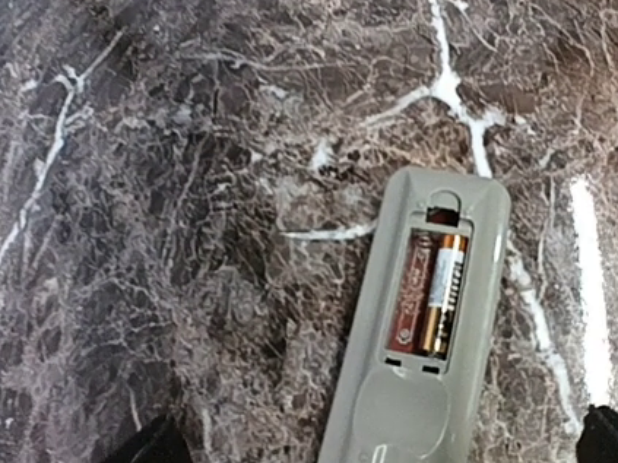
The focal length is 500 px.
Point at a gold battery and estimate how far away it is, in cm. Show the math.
Position in the image: (449, 263)
Edge pixels: (432, 355), (455, 236)
Size in the image = sqrt((455 - 432)^2 + (355 - 236)^2) = 121 px
Physical size: about 4.3 cm
Depth = focal length * physical size / size in the image = 500 * 4.3 / 121 = 17.8 cm
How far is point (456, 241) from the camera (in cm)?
17.7
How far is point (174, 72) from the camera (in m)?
0.259
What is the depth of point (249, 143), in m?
0.231
